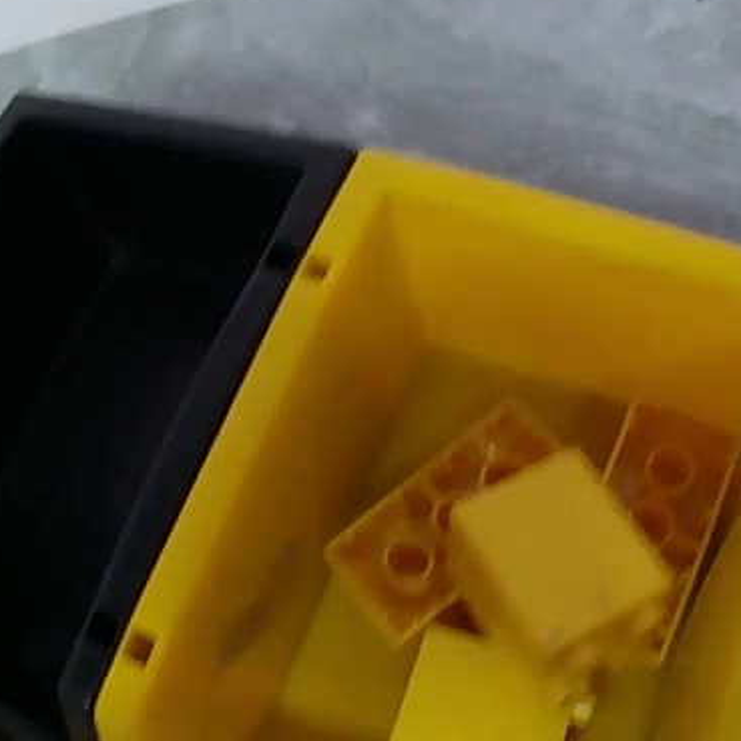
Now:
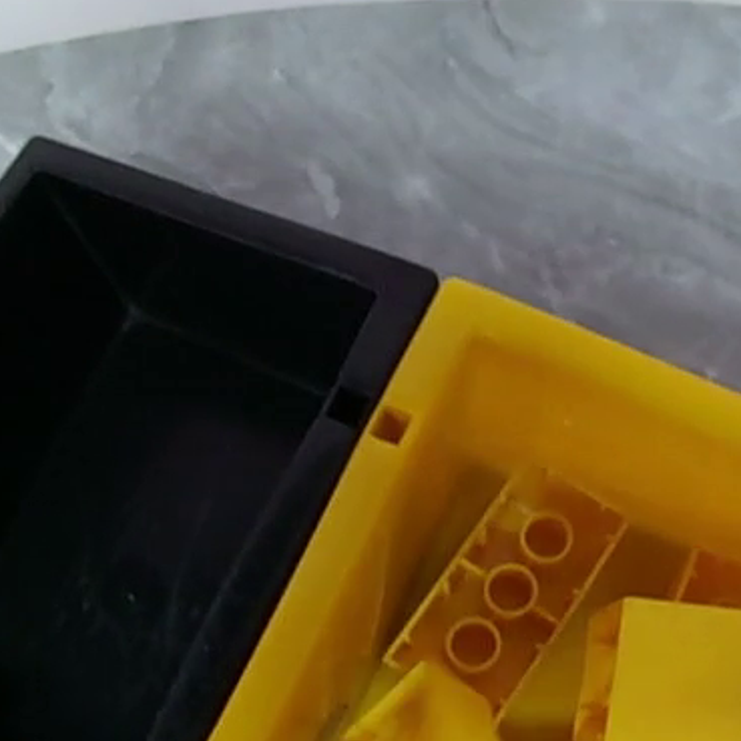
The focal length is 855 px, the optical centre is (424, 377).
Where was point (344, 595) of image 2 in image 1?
[280, 417]
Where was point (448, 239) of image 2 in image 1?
hidden
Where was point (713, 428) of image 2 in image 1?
[607, 250]
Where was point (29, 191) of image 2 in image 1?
[16, 138]
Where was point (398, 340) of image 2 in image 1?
[321, 204]
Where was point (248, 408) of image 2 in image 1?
[222, 322]
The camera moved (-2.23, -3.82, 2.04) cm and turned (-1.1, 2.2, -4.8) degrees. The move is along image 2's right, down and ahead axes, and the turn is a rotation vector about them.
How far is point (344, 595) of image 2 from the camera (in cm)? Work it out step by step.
In image 1: (280, 417)
Lens distortion: small
With the camera's turn undone = (280, 417) rotated by (1.1, -2.2, 4.8) degrees = (244, 387)
Disparity in y = 387 - 595 = -208 px
Pixels from centre = 387 - 377 = 10 px
Depth = (focal length * move down - pixels from centre * move ahead) / disparity = (855 * (-3.82) - 10 * 2.04) / (-208) = (-3266.1 - 20.4) / (-208) = -3286.5 / (-208) = 15.8 cm
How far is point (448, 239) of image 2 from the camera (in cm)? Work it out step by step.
In image 1: hidden, so can't triangulate
Depth by eye: about 27.1 cm
